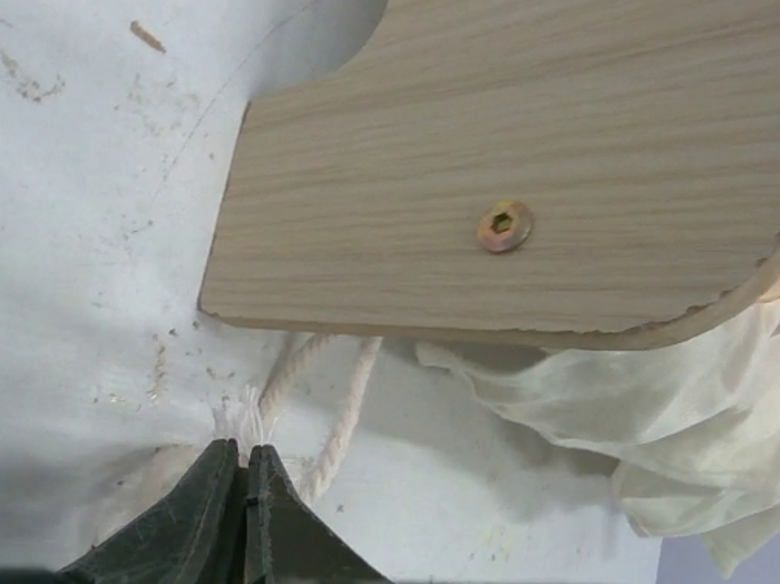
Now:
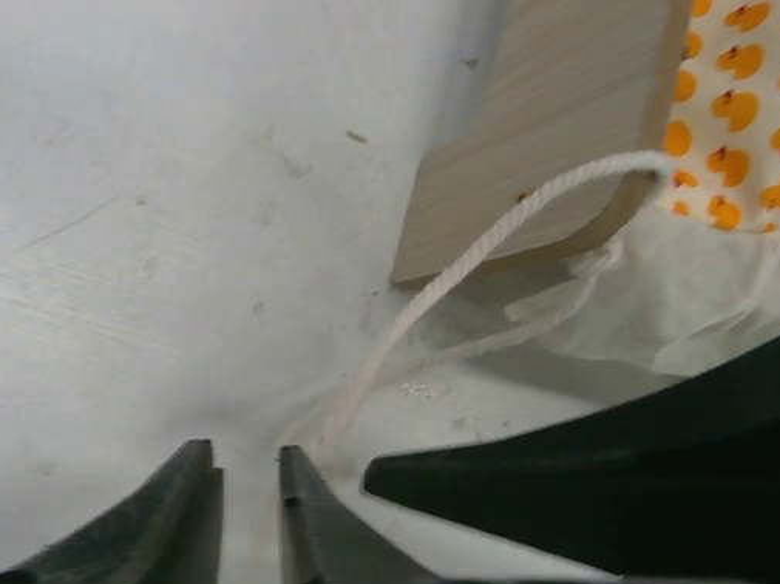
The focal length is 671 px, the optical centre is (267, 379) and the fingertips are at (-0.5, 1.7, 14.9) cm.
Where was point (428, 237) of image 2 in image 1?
[272, 246]
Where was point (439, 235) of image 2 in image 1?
[296, 248]
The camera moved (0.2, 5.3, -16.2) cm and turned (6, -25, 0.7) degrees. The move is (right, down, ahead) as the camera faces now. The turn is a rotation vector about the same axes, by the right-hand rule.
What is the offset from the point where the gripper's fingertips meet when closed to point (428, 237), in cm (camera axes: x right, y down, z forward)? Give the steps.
In image 1: (272, 246)
Lens distortion: small
Without the rotation = (272, 246) rotated by (-6, 25, -0.7) degrees = (582, 307)
Disparity in x = 582 - 428 = 154 px
Pixels from centre = 582 - 267 = 315 px
Depth = (focal length · move right - pixels from centre · move ahead) / disparity = (671 · 0.2 - 315 · (-16.2)) / 154 = (134.2 - (-5103)) / 154 = 5237.2 / 154 = 34.0 cm
Right of the camera = (x - centre x) · depth / focal length = (428 - 267) · 34.0 / 671 = 8.2 cm
Down from the camera = (y - centre y) · depth / focal length = (237 - 379) · 34.0 / 671 = -7.2 cm
From the fingertips = (right, down, depth) - fingertips = (8.2, -7.2, 34.0) - (-0.5, 1.7, 14.9) = (8.7, -8.9, 19.1) cm
Between the fingers? no
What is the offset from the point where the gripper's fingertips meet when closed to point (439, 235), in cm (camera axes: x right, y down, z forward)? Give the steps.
In image 1: (296, 248)
Lens distortion: small
Without the rotation = (296, 248) rotated by (-6, 25, -0.7) degrees = (612, 307)
Disparity in x = 612 - 439 = 173 px
Pixels from centre = 612 - 267 = 345 px
Depth = (focal length · move right - pixels from centre · move ahead) / disparity = (671 · 0.2 - 345 · (-16.2)) / 173 = (134.2 - (-5589)) / 173 = 5723.2 / 173 = 33.1 cm
Right of the camera = (x - centre x) · depth / focal length = (439 - 267) · 33.1 / 671 = 8.5 cm
Down from the camera = (y - centre y) · depth / focal length = (235 - 379) · 33.1 / 671 = -7.1 cm
From the fingertips = (right, down, depth) - fingertips = (8.5, -7.1, 33.1) - (-0.5, 1.7, 14.9) = (9.0, -8.8, 18.2) cm
Between the fingers? no
